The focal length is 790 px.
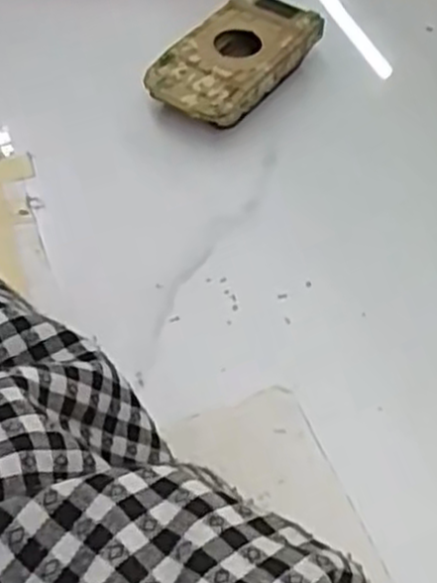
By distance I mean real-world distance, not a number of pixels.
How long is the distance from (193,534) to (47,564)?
0.029 meters

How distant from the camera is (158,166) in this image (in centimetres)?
36.8

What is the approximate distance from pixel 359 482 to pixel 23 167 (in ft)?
0.673

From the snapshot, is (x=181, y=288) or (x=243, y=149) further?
(x=243, y=149)

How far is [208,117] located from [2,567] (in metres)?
0.252

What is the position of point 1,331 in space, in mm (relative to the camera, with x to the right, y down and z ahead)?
(-63, 11, 231)

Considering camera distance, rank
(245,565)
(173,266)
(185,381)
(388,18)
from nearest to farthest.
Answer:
(245,565) → (185,381) → (173,266) → (388,18)

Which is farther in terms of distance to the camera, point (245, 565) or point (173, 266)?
point (173, 266)

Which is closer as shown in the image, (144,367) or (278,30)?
(144,367)

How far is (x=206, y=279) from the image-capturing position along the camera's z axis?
0.331 meters

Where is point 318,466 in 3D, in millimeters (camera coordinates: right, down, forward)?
(35, 61, 284)

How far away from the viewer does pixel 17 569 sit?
6.27 inches

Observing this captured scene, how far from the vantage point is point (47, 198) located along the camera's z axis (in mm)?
357

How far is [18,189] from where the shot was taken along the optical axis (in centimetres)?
35.8

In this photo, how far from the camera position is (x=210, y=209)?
351 millimetres

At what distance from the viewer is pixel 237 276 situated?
333 mm

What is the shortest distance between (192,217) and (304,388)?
0.093 meters

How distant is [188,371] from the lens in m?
0.304

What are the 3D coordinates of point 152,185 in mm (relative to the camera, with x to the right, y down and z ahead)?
(-30, -48, 360)

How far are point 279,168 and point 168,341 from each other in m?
0.106

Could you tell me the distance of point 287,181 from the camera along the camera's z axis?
362 mm

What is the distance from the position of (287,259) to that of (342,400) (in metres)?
0.067

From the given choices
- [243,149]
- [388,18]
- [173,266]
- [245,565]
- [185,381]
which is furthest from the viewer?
[388,18]
